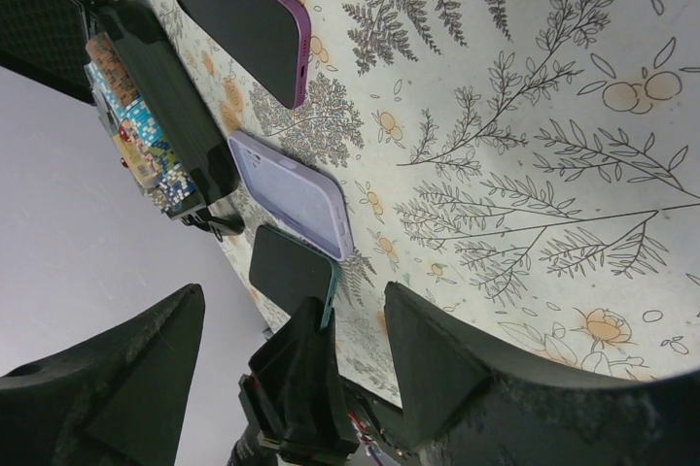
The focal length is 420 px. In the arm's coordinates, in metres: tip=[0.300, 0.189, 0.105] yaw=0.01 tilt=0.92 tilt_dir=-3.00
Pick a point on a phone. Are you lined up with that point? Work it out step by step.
Phone: at (259, 28)
Spot straight below the gripper: (477, 162)
Gap right in the picture ≈ -0.154 m
Gap up in the picture ≈ -0.005 m, after correcting for the viewing angle (in raw pixels, the point is above the landing spot)
Picture right, in the arm's axes = (cos(yaw), sin(yaw)) = (cos(0.01), sin(0.01)) = (1.000, 0.010)
Picture up, in the arm's axes = (-sin(yaw), cos(yaw)) = (-0.010, 1.000)
Move = gap right × picture right + gap up × picture up = -0.154 × (1.000, 0.010) + (-0.005) × (-0.010, 1.000) = (-0.154, -0.007) m
Target = tip + move = (0.300, 0.189) + (-0.154, -0.007) = (0.146, 0.182) m
Distance to move = √((-0.154)² + (-0.007)²) = 0.154 m
Lined up (within 0.02 m)? 0.154 ≥ 0.02, so no
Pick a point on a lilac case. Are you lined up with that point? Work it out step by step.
Lilac case: at (298, 194)
Spot straight below the gripper: (477, 162)
Gap right in the picture ≈ -0.119 m
Gap up in the picture ≈ -0.131 m
Picture right, in the arm's axes = (cos(yaw), sin(yaw)) = (cos(0.01), sin(0.01)) = (1.000, 0.010)
Picture up, in the arm's axes = (-sin(yaw), cos(yaw)) = (-0.010, 1.000)
Move = gap right × picture right + gap up × picture up = -0.119 × (1.000, 0.010) + (-0.131) × (-0.010, 1.000) = (-0.118, -0.132) m
Target = tip + move = (0.300, 0.189) + (-0.118, -0.132) = (0.182, 0.057) m
Distance to move = √((-0.118)² + (-0.132)²) = 0.177 m
Lined up (within 0.02 m)? 0.177 ≥ 0.02, so no
